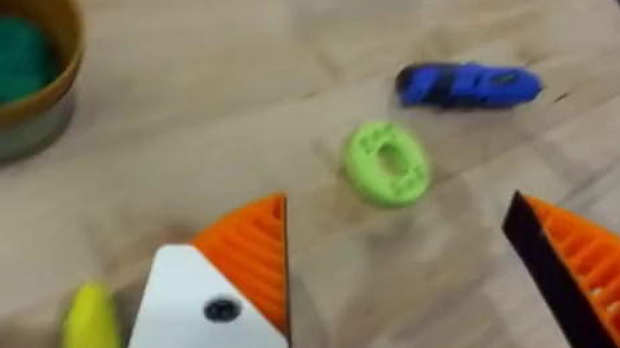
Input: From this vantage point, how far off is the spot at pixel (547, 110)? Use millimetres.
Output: 686 millimetres.
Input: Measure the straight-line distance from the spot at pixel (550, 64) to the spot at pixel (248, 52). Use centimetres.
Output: 49 centimetres.
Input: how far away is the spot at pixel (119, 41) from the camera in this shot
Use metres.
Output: 0.42 metres.
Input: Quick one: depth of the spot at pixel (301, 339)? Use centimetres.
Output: 39 centimetres.
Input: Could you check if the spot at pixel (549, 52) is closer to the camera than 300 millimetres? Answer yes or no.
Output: No.
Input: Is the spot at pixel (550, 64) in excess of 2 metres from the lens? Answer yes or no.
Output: No.
